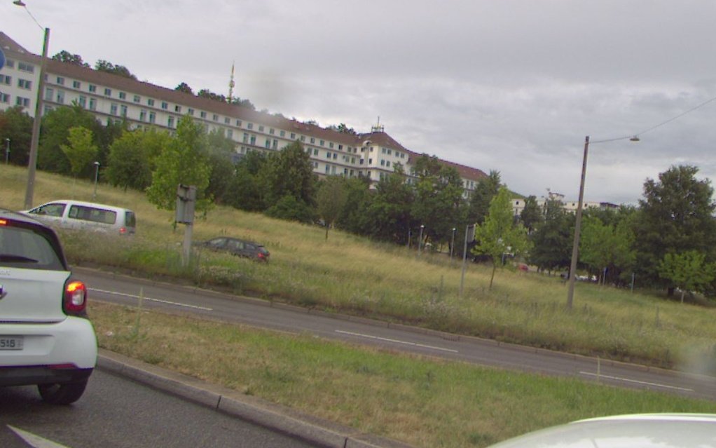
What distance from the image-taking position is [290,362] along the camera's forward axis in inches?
365

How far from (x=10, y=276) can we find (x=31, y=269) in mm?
240

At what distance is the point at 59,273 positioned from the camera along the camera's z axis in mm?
5886

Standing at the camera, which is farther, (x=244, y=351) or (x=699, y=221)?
(x=699, y=221)

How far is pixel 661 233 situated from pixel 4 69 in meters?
70.0

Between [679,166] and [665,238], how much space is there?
30.5ft

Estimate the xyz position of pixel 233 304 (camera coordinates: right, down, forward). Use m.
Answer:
(-3.35, 2.17, 19.90)

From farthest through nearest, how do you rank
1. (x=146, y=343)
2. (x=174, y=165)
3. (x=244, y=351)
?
(x=174, y=165), (x=244, y=351), (x=146, y=343)

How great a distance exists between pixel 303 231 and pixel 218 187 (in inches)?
742

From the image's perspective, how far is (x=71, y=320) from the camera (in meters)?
5.87

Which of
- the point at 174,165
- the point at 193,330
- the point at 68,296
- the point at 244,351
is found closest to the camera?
the point at 68,296

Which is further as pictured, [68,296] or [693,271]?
[693,271]

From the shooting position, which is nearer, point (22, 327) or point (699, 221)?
point (22, 327)

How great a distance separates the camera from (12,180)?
69.1 m

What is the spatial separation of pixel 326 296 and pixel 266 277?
7.98 ft

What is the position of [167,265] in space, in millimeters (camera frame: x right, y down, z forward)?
(-5689, 1245, 22296)

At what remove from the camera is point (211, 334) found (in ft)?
38.1

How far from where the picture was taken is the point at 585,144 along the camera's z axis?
4134 cm

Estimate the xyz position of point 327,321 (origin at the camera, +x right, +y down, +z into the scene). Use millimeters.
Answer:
(-789, 2592, 19364)

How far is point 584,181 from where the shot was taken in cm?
4126

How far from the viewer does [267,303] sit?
2075cm

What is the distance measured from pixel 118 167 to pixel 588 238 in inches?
1979

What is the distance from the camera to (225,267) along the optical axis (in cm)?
2296
